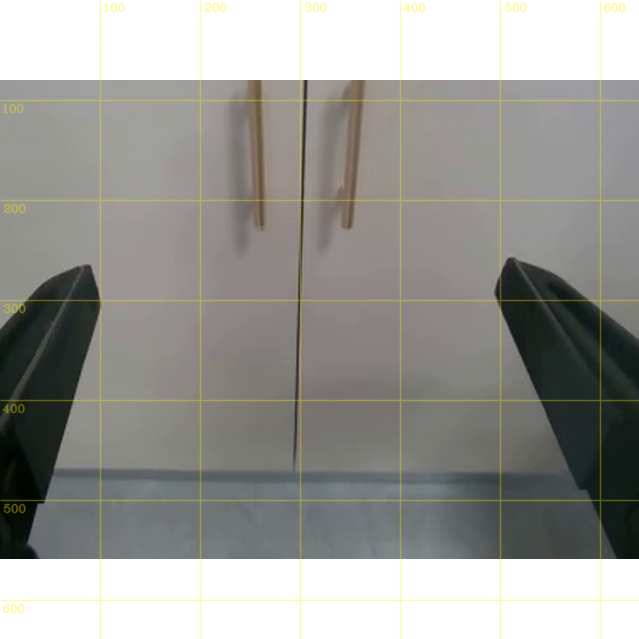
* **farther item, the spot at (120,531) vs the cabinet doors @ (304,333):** the spot at (120,531)
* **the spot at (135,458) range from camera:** 78.3 cm
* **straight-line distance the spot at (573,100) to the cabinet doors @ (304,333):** 34.0 cm
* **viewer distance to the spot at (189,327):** 60.8 cm
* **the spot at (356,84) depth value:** 40.9 cm
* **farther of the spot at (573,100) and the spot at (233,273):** the spot at (233,273)
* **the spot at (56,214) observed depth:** 49.6 cm
